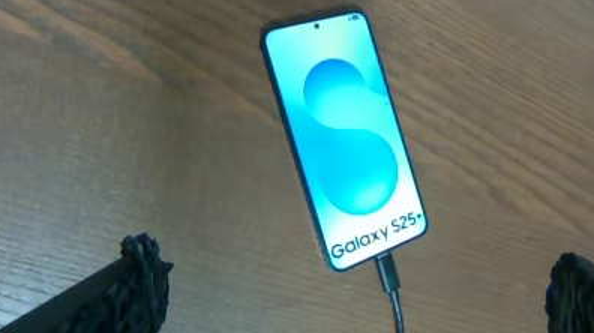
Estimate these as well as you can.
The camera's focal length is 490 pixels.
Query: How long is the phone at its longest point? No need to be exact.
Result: 158 mm
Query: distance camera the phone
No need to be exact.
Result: 310 mm
